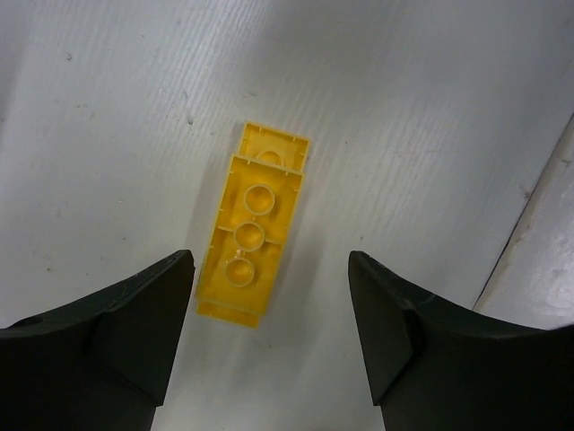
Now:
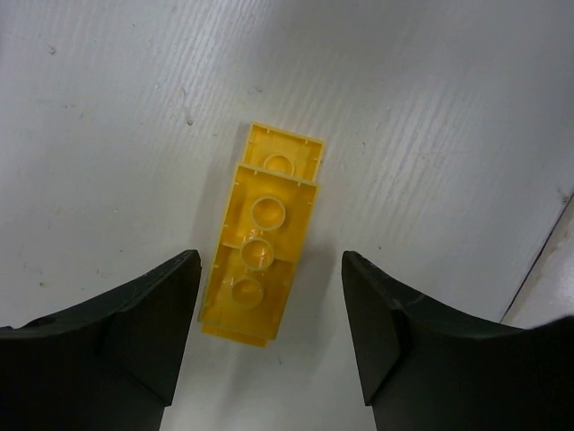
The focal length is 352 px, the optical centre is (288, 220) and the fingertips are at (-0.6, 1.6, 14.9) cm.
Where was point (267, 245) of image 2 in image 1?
[259, 228]
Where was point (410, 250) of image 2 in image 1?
[389, 239]
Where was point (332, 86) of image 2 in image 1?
[317, 92]
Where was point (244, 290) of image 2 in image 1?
[237, 272]
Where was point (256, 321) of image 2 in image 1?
[248, 299]
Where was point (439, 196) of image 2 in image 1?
[414, 190]
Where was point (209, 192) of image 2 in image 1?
[206, 185]
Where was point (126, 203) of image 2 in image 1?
[131, 194]
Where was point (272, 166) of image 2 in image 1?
[263, 159]
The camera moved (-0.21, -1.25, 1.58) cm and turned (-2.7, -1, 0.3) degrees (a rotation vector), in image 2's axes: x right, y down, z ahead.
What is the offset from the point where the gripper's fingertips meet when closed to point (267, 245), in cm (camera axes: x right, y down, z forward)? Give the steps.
In image 1: (259, 228)
Lens distortion: small
With the camera's turn undone = (259, 228) rotated by (2.7, 1, -0.3) degrees = (265, 212)
Disparity in y = 212 - 245 = -33 px
Pixels from centre = 212 - 220 = -8 px
Depth = (focal length * move down - pixels from centre * move ahead) / disparity = (352 * (-1.25) - (-8) * 1.58) / (-33) = (-440 - (-12.64)) / (-33) = -427.36 / (-33) = 13.0 cm
Right of the camera = (x - centre x) * depth / focal length = (267 - 288) * 13.0 / 352 = -0.8 cm
Down from the camera = (y - centre y) * depth / focal length = (245 - 220) * 13.0 / 352 = 0.9 cm
Offset = (right, down, depth) - fingertips = (-0.8, 0.9, 13.0) - (-0.6, 1.6, 14.9) = (-0.2, -0.7, -1.9) cm
Would the fingertips close on that exact spot? no
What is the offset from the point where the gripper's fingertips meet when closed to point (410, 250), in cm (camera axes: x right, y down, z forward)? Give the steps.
In image 1: (389, 239)
Lens distortion: small
With the camera's turn undone = (389, 239) rotated by (2.7, 1, -0.3) degrees = (396, 222)
Disparity in y = 222 - 250 = -28 px
Pixels from centre = 222 - 220 = 2 px
Depth = (focal length * move down - pixels from centre * move ahead) / disparity = (352 * (-1.25) - 2 * 1.58) / (-28) = (-440 - 3.16) / (-28) = -443.16 / (-28) = 15.8 cm
Right of the camera = (x - centre x) * depth / focal length = (410 - 288) * 15.8 / 352 = 5.5 cm
Down from the camera = (y - centre y) * depth / focal length = (250 - 220) * 15.8 / 352 = 1.3 cm
Offset = (right, down, depth) - fingertips = (5.5, 1.3, 15.8) - (-0.6, 1.6, 14.9) = (6.1, -0.3, 0.9) cm
Would the fingertips close on that exact spot? no
